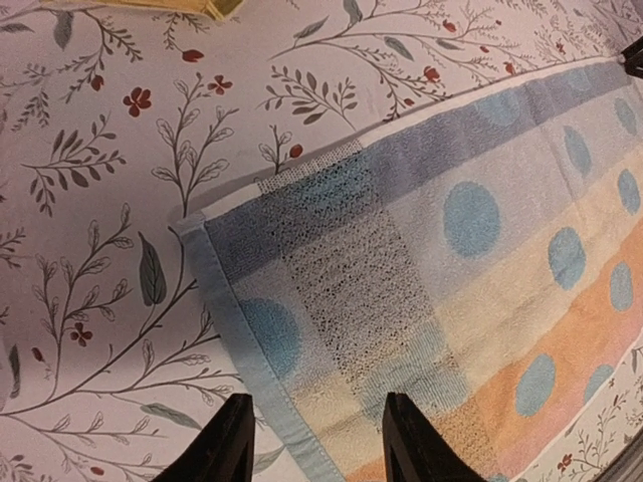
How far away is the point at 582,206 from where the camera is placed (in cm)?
20.9

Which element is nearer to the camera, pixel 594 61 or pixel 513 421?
pixel 513 421

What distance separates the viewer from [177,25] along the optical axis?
16.3 centimetres

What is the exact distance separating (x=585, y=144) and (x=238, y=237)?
0.911 feet

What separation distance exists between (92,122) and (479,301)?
0.782 feet

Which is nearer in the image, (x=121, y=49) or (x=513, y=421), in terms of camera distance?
(x=121, y=49)

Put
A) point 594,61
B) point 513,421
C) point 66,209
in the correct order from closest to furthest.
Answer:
point 66,209
point 513,421
point 594,61

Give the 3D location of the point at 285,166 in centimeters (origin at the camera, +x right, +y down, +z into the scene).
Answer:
(-1.6, -3.5, 16.7)

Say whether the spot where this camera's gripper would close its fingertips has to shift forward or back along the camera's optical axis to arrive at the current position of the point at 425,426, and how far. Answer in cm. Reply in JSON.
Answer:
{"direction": "back", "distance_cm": 2.2}

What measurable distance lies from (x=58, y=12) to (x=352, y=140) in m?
0.216

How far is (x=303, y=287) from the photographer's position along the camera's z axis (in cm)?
16.4

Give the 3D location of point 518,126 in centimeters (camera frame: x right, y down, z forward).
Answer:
(13.9, -7.7, 20.2)

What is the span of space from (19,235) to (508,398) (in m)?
0.304

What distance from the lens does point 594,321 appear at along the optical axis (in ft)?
0.659

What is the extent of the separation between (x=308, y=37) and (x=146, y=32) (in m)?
0.097

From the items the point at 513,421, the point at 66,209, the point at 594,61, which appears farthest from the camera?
the point at 594,61

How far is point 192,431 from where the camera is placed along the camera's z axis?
14.4 centimetres

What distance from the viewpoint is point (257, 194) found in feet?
0.536

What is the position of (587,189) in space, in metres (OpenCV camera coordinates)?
(0.213, -0.037, 0.213)

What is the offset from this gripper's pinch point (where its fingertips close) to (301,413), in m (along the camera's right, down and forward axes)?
(-0.009, 0.037, 0.062)

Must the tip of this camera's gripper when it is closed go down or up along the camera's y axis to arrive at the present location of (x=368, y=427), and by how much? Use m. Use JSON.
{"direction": "down", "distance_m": 0.050}

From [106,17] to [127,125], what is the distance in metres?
0.084

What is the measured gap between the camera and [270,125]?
16.8 cm

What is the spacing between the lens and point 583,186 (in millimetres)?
212

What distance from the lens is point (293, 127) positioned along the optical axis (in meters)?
0.170

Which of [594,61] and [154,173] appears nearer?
[154,173]

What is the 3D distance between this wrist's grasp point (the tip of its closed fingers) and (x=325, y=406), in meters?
0.073
